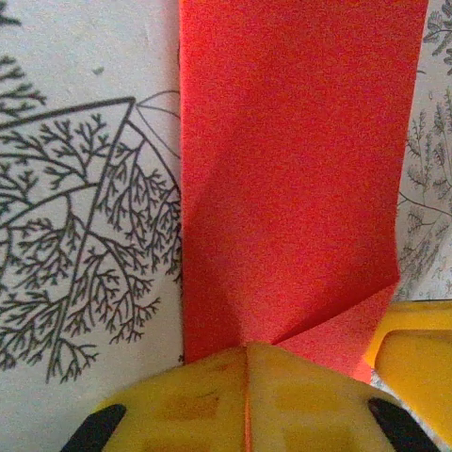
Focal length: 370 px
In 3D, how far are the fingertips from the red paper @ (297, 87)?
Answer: 7 cm
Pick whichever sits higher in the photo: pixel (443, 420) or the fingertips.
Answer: the fingertips
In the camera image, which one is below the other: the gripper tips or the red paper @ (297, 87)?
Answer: the gripper tips
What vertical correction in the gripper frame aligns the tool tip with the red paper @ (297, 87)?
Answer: up by 6 cm
